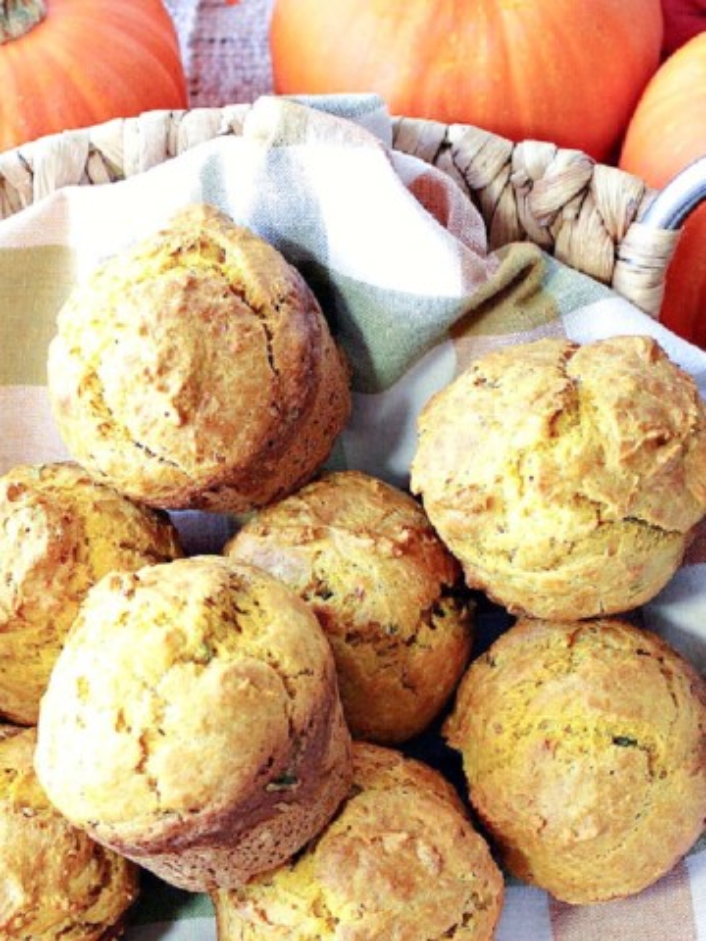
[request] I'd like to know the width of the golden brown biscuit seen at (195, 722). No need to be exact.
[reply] 0.07 meters
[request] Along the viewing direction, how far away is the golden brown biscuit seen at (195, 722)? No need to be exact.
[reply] 0.38 meters
